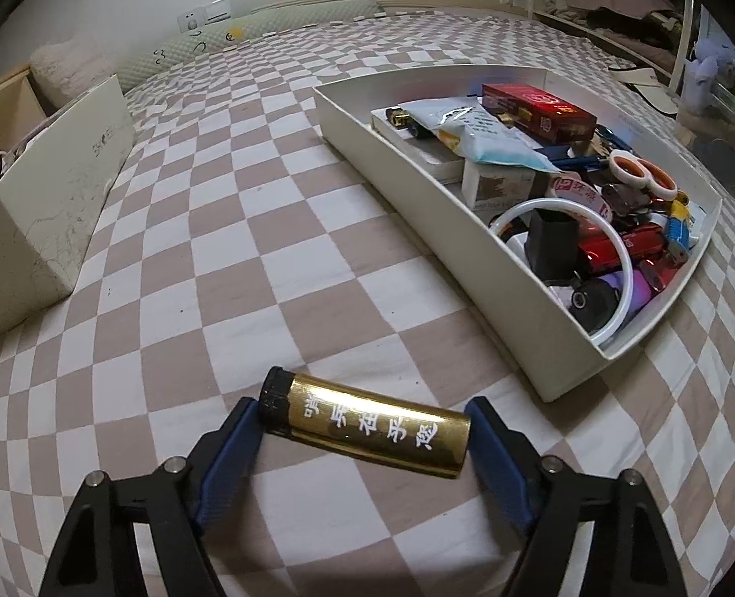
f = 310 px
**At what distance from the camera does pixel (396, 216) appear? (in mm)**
176 millimetres or so.

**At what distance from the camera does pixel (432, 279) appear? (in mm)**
149 millimetres or so.

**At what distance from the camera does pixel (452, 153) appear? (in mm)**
179 millimetres or so.

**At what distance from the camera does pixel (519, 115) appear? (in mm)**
190 millimetres or so.

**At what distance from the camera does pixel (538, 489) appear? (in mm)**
60 millimetres or so.

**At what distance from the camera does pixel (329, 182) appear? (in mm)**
199 millimetres or so.

